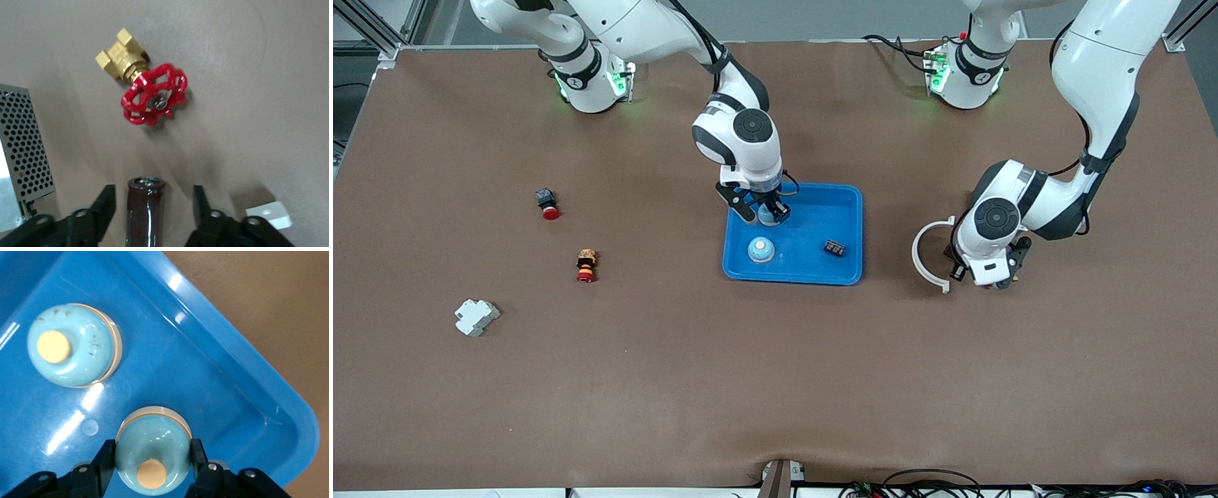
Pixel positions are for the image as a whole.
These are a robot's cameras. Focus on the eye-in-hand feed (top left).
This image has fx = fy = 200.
Tell me the sideways offset of the electrolytic capacitor seen at column 146, row 211 relative to the end effector. Measure in centimeters. -> 0.4 left
